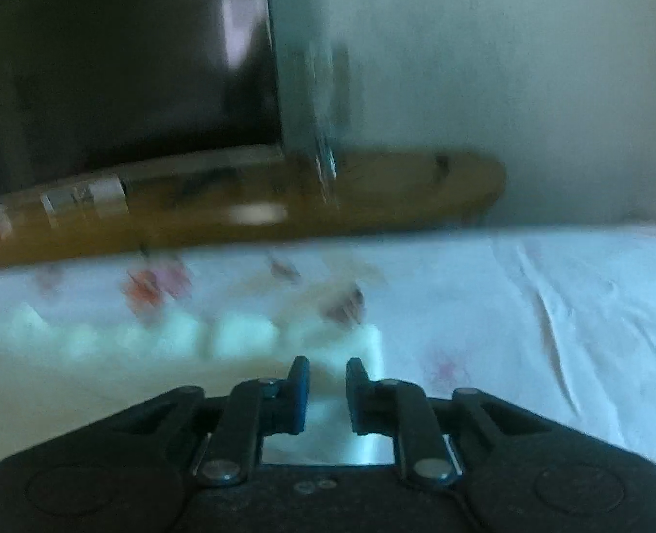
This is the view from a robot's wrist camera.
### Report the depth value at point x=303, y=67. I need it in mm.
698 mm

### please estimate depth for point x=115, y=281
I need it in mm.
279 mm

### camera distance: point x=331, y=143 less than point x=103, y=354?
no

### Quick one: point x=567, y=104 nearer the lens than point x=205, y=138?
no

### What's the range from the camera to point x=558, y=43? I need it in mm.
694 mm

